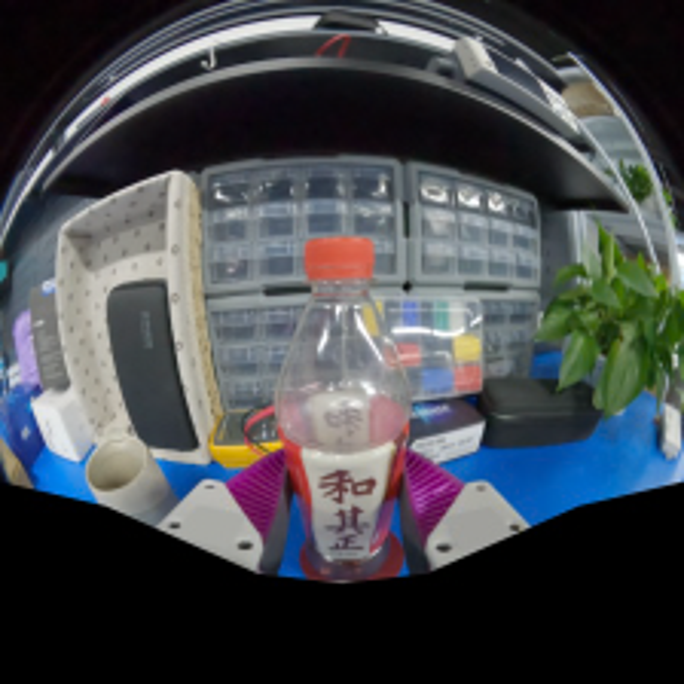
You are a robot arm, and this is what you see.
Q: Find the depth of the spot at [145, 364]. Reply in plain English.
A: The range from the camera to the spot at [145, 364] is 31.0 cm.
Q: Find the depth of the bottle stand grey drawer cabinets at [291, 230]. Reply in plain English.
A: The range from the camera to the bottle stand grey drawer cabinets at [291, 230] is 40.2 cm.
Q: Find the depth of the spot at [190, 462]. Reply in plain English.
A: The range from the camera to the spot at [190, 462] is 35.8 cm.
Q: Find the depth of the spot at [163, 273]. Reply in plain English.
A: The range from the camera to the spot at [163, 273] is 36.4 cm.
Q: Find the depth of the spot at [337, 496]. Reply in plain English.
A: The range from the camera to the spot at [337, 496] is 9.7 cm.
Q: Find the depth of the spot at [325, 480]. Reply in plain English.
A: The range from the camera to the spot at [325, 480] is 9.4 cm.
